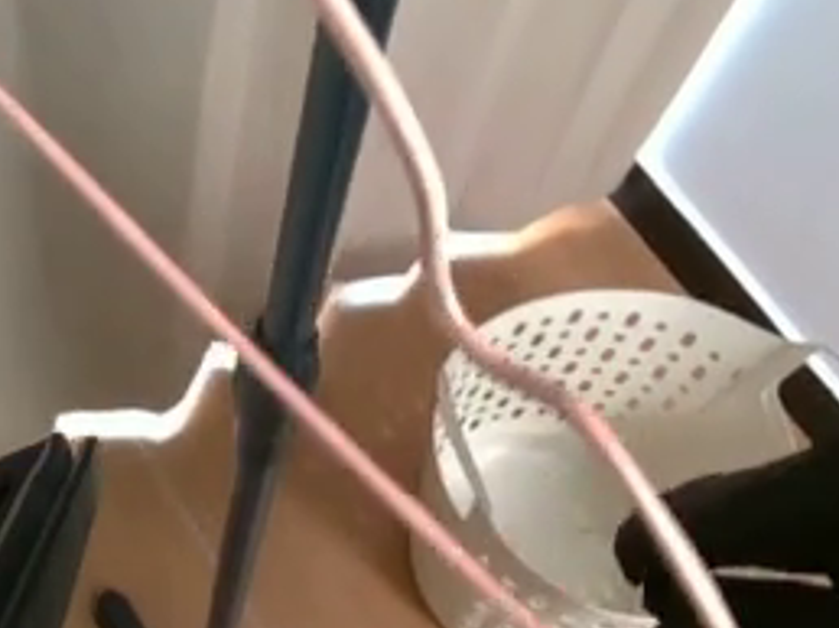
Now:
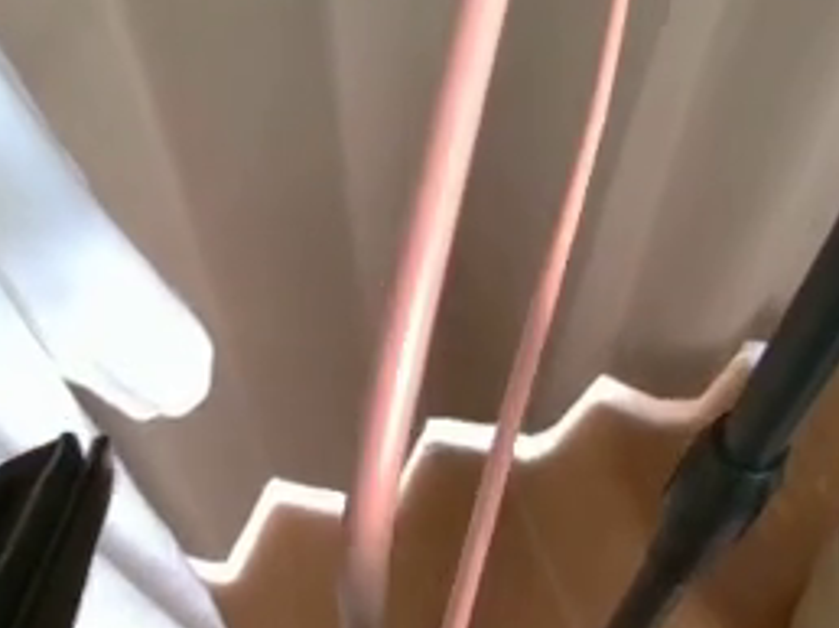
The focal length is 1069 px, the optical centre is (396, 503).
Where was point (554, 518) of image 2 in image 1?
[183, 474]
